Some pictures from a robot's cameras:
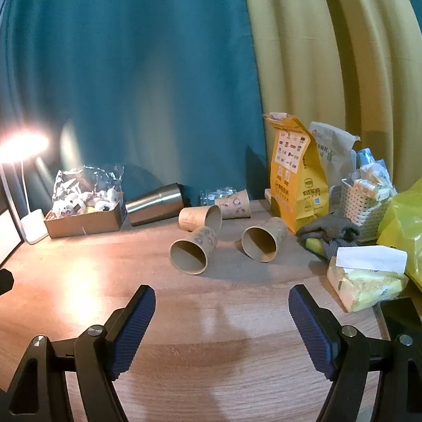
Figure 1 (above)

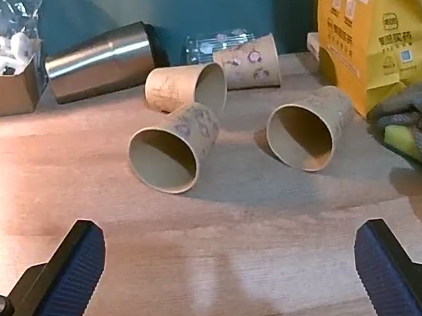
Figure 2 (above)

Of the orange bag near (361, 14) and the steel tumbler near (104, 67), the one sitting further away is the steel tumbler.
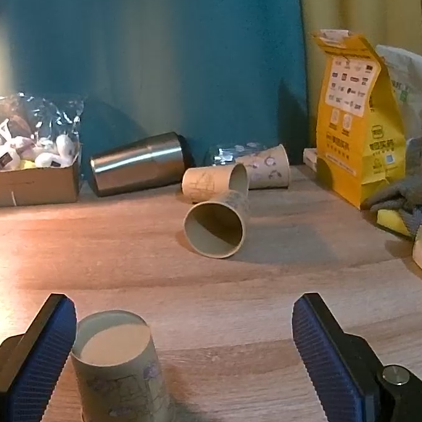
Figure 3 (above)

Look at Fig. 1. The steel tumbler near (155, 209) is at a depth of 54.3 cm.
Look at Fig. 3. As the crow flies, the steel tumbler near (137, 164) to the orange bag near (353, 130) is 34.5 cm.
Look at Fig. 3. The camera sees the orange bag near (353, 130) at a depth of 51.0 cm.
